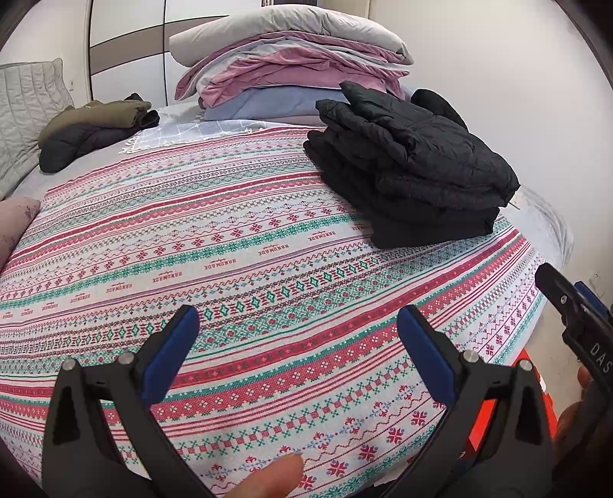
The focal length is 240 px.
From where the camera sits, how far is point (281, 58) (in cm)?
55.9

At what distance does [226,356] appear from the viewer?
18.9 centimetres

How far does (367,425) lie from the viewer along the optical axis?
14.9 centimetres

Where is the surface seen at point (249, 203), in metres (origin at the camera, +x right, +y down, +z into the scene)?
(-0.074, -0.064, 0.364)

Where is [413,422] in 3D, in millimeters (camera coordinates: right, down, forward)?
(103, 160, 146)

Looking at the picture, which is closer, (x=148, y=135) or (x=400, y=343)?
(x=400, y=343)

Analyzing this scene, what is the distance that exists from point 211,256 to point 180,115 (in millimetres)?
936

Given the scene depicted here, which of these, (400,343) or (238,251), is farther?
(238,251)

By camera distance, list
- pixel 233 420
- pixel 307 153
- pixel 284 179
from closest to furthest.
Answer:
pixel 233 420 → pixel 284 179 → pixel 307 153

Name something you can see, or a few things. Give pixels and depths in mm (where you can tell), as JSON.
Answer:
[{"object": "bed", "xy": [552, 218]}, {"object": "patterned cover", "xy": [230, 268], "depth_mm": 266}]

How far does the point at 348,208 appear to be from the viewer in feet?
1.233

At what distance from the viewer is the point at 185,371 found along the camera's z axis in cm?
17.2

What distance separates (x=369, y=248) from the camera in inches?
12.24

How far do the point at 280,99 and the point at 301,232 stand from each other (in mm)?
571

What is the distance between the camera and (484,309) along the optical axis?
0.783 feet

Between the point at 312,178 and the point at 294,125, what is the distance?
36.4 cm

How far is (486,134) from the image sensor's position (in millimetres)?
961

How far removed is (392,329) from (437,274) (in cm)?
11.9
